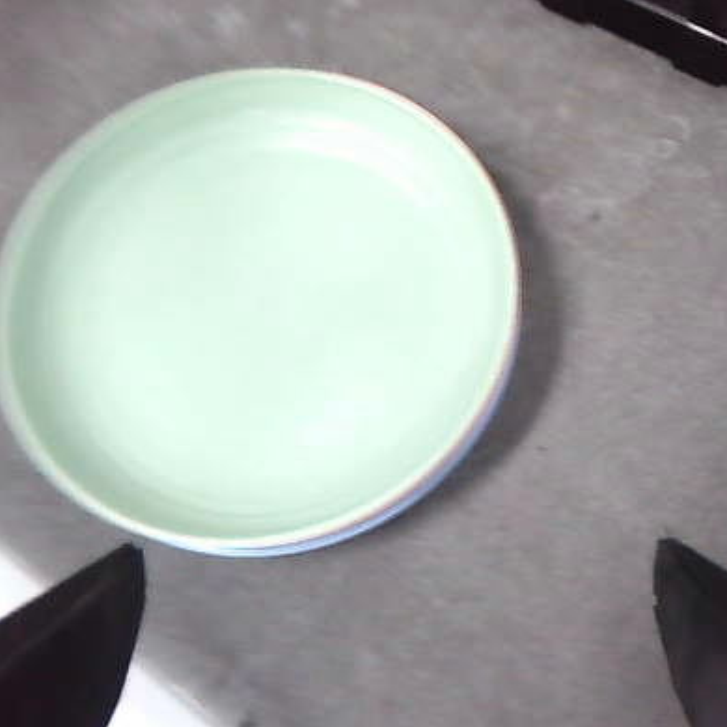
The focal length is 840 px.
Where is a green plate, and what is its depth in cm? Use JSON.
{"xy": [254, 314], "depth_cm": 35.4}
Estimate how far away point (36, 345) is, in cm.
34.1
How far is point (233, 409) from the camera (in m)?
0.339
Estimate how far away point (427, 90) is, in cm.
39.7
